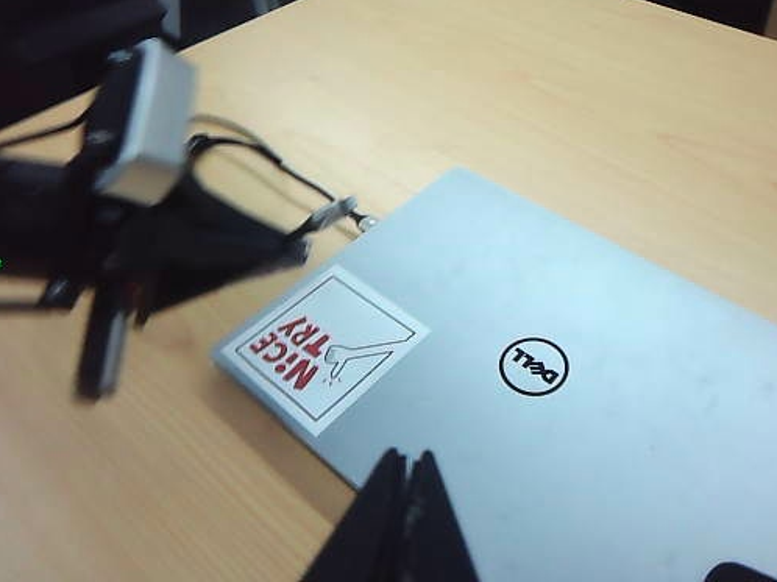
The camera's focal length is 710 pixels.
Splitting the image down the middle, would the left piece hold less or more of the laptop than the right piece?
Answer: Less
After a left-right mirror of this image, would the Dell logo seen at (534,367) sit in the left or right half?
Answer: Left
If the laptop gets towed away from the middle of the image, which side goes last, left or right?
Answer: Left
